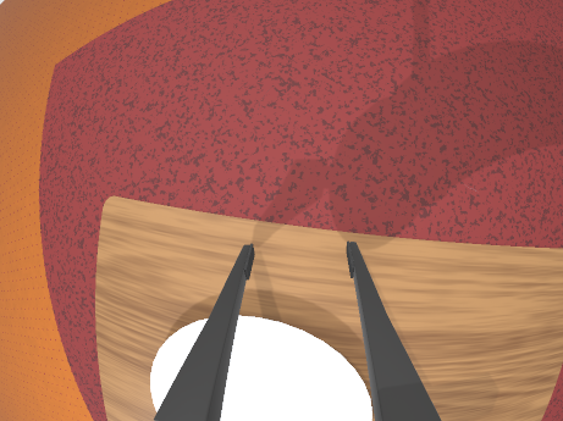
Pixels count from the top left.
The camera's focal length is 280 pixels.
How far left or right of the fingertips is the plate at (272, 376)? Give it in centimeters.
Left by 2.1 centimeters
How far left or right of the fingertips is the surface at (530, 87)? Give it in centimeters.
Right by 22.9 centimeters
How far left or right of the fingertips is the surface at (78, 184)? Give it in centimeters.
Left by 21.7 centimeters
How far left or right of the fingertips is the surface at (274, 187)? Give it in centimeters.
Left by 1.8 centimeters
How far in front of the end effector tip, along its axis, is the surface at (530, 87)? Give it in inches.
3.3 inches
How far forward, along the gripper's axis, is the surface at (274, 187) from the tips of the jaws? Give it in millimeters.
32 millimeters
